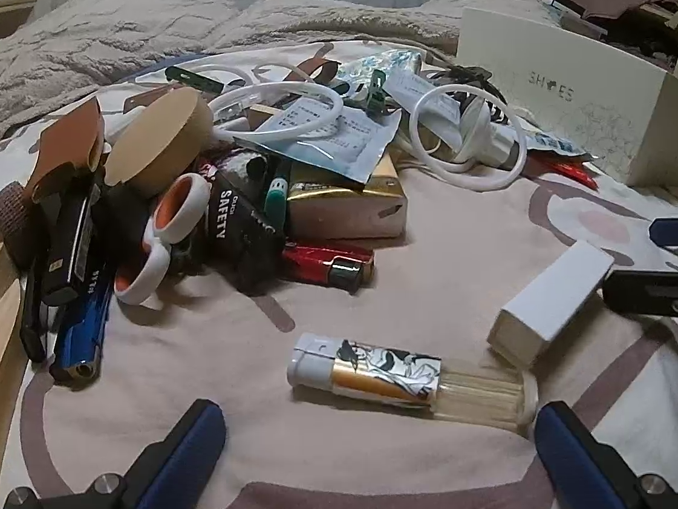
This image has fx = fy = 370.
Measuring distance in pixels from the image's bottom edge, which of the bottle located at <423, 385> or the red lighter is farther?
the red lighter
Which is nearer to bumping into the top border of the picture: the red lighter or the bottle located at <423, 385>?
the red lighter
